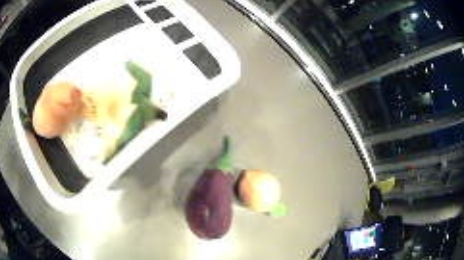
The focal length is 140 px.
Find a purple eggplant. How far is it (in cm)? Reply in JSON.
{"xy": [210, 197], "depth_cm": 23.4}
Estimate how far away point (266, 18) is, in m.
1.185
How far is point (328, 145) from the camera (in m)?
0.579
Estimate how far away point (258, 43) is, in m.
0.465
